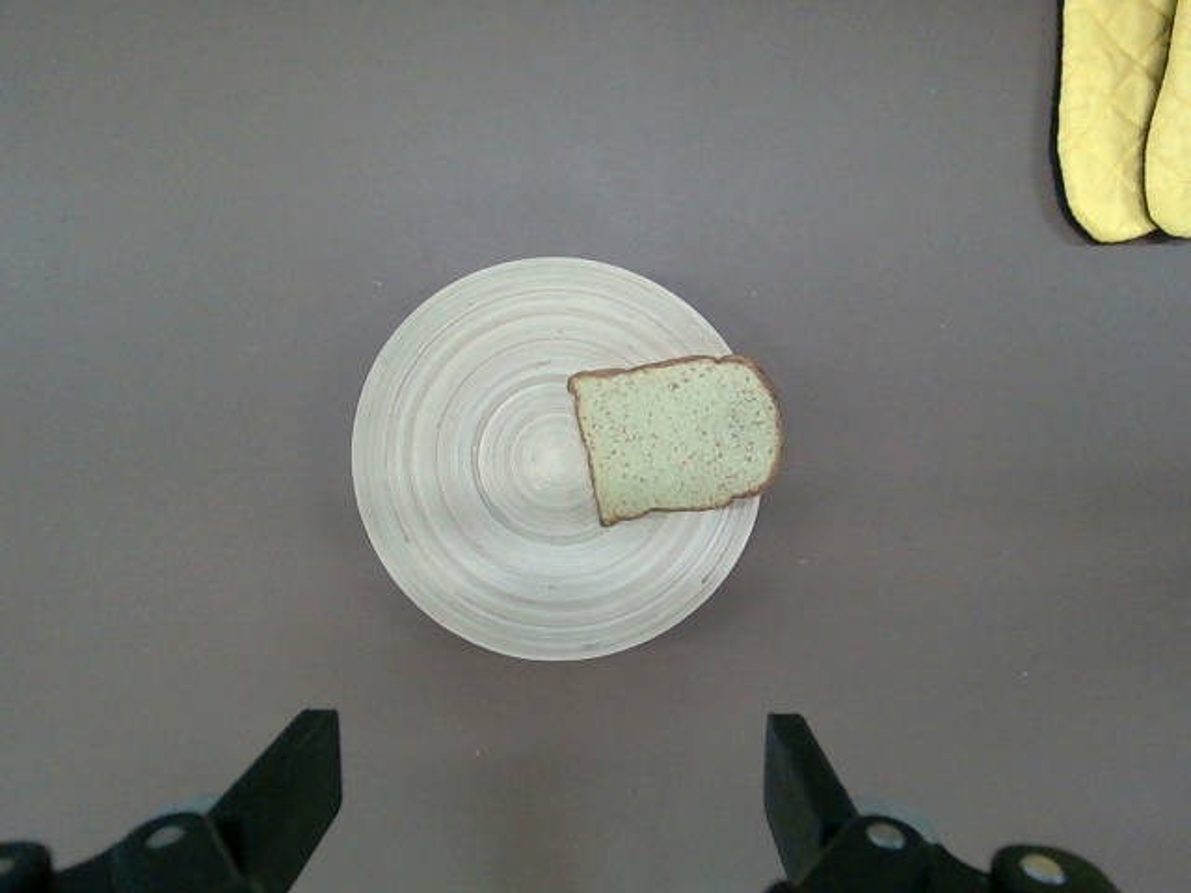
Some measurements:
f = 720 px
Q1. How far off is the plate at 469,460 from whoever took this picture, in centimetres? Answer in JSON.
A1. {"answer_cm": 54.9}

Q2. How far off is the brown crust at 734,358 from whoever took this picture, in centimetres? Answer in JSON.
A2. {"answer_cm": 48.9}

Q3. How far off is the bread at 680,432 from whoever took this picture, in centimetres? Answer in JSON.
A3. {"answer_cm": 50.9}

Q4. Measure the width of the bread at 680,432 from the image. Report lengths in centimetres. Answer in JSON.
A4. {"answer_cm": 13.9}

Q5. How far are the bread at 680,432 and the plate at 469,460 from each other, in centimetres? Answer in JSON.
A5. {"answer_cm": 16.2}

